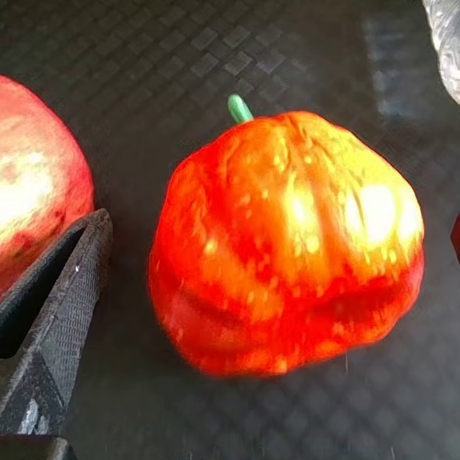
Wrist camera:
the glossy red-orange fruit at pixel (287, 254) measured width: 7.0 cm.
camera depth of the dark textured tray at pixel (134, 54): 20.6 cm.
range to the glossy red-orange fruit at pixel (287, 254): 9.9 cm.
